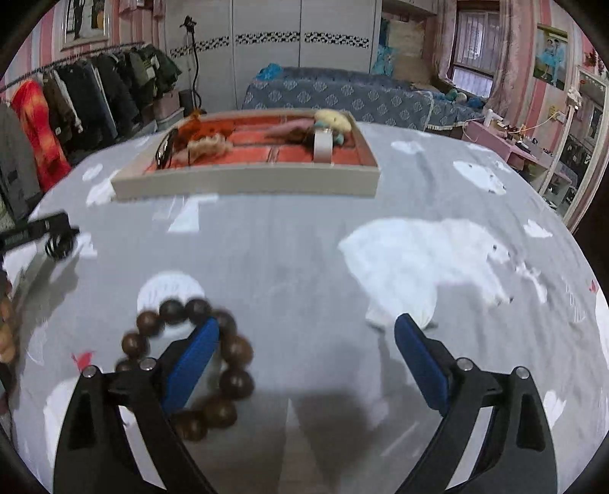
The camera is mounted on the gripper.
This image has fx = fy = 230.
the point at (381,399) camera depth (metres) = 0.108
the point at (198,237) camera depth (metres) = 0.196
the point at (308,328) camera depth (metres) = 0.141
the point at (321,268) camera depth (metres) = 0.175
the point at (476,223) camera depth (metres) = 0.212
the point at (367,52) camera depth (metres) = 2.372
